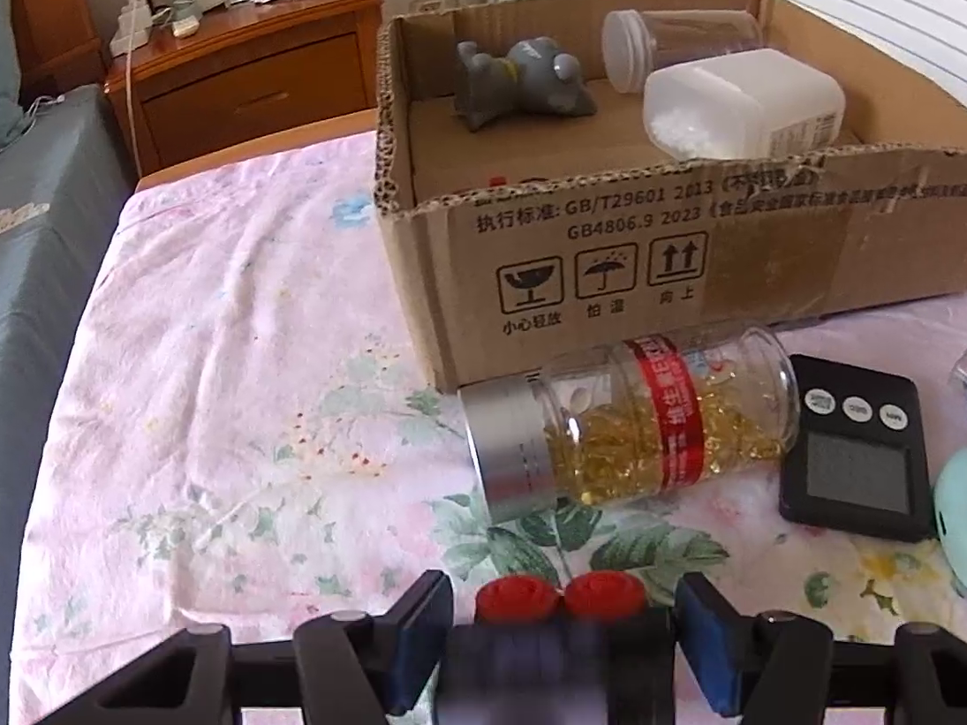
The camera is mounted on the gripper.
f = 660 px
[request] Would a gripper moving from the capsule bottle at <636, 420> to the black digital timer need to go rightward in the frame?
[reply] yes
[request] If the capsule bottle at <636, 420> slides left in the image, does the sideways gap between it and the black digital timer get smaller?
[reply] no
